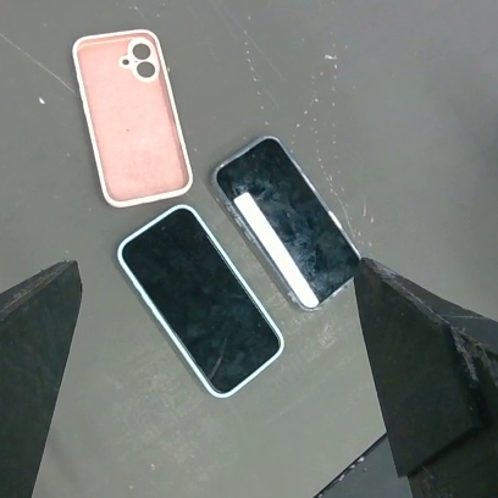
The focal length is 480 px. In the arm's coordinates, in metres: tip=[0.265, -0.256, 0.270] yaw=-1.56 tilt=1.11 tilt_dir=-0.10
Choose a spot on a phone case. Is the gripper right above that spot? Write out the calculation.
Phone case: pixel (137, 285)
Where the gripper would land: (153, 304)
Error right in the picture ≈ -0.013 m
Error up in the picture ≈ 0.015 m
Picture right, in the arm's axes = (cos(yaw), sin(yaw)) = (cos(-1.56), sin(-1.56)) = (0.011, -1.000)
Picture up, in the arm's axes = (-sin(yaw), cos(yaw)) = (1.000, 0.011)
Move = error right * picture right + error up * picture up = -0.013 * (0.011, -1.000) + 0.015 * (1.000, 0.011) = (0.015, 0.013) m
Goal = tip + move = (0.265, -0.256) + (0.015, 0.013) = (0.280, -0.243) m
Distance to move = sqrt(0.015^2 + 0.013^2) = 0.01985 m
Lined up (within 0.02 m)? 0.01985 < 0.02, so yes
